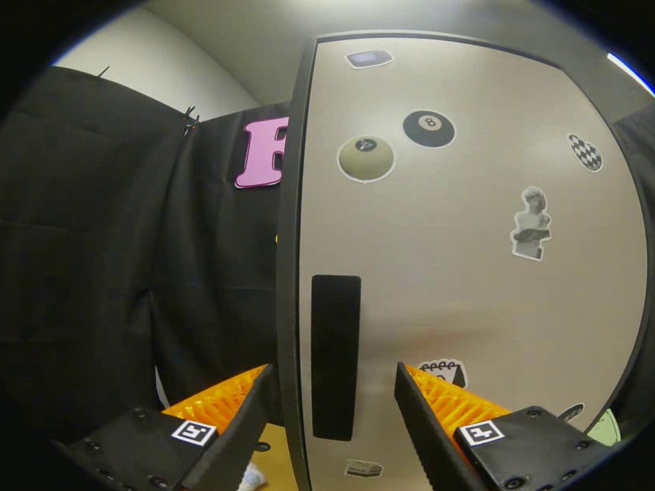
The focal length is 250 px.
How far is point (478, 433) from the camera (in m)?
0.055
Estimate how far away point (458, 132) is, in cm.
16.7
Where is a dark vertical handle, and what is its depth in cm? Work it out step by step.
Location: (332, 287)
Opposite edges: (310, 356), (358, 358)
Apparent size = √((358 − 310)² + (358 − 356)²) = 48 px
Physical size ≈ 3.4 cm
Distance from the camera = focal length × physical size ÷ apparent size = 250 × 3.4 ÷ 48 = 17.7 cm
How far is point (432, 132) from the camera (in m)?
0.171
